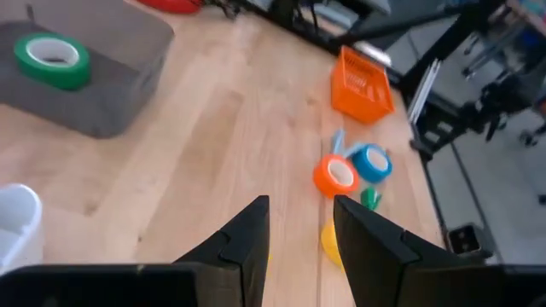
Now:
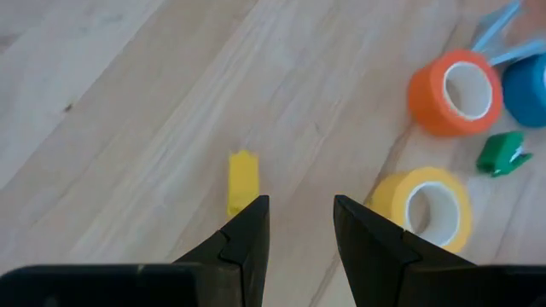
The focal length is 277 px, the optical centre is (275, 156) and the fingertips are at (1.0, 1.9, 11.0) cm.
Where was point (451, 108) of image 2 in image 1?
[337, 183]
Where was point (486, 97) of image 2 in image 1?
[349, 173]
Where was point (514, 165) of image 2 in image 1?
[376, 202]
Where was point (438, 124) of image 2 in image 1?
[335, 192]
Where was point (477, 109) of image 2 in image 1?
[348, 180]
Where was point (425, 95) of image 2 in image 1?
[323, 179]
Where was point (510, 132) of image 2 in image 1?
[368, 187]
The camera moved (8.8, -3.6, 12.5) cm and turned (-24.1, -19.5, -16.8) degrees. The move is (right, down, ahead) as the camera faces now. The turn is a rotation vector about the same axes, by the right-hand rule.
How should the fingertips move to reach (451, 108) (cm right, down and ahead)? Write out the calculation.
Match in image 1: (337, 183)
Lens distortion: small, but there's too little parallax to triangulate reliably
Depth by eye ≈ 19.1 cm
Right of the camera ≈ 12.3 cm
Down from the camera ≈ -3.3 cm
Offset = (right, down, depth) - fingertips = (12.3, -3.3, 19.1) - (1.0, 1.9, 11.0) = (11.3, -5.2, 8.1) cm
Between the fingers? no
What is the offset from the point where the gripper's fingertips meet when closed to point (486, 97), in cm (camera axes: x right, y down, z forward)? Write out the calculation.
Match in image 1: (349, 173)
Lens distortion: small
Corrected for the turn = (349, 173) rotated by (24.1, 19.5, 16.8) degrees = (481, 88)
Disparity in y = 88 - 97 = -9 px, too small to triangulate
Depth by eye ≈ 20.1 cm
Right of the camera ≈ 15.6 cm
Down from the camera ≈ -4.3 cm
Offset = (right, down, depth) - fingertips = (15.6, -4.3, 20.1) - (1.0, 1.9, 11.0) = (14.6, -6.2, 9.1) cm
Between the fingers? no
